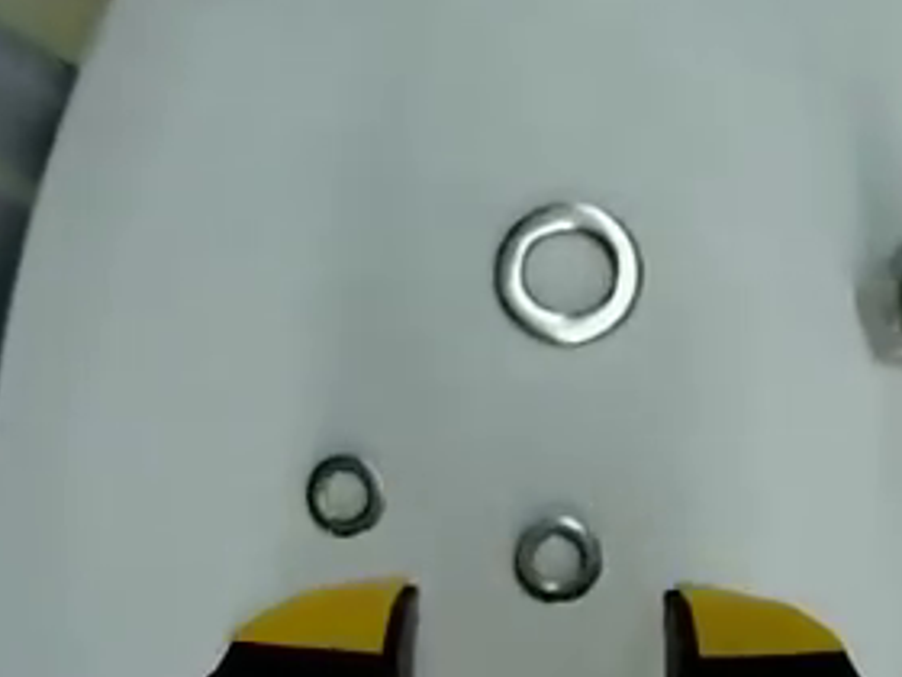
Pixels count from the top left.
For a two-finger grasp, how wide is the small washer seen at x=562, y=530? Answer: 1.9 cm
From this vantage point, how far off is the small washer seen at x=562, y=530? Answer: 14.4 cm
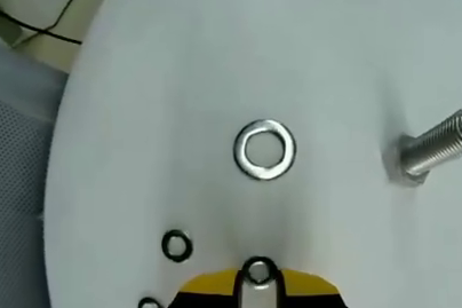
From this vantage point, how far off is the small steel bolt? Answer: 7.3 cm
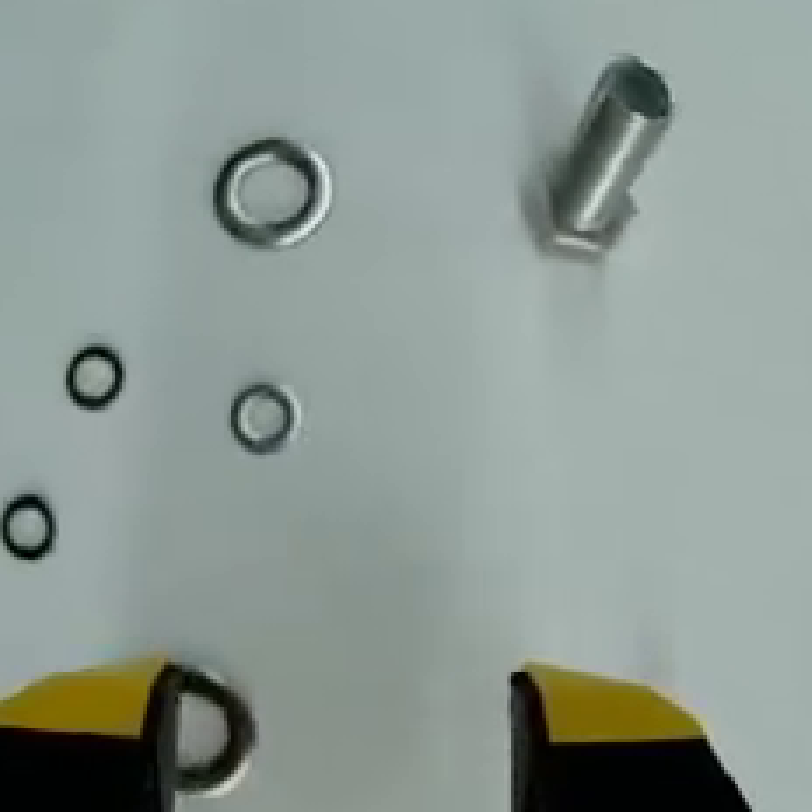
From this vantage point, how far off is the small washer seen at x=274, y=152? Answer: 22.0 cm
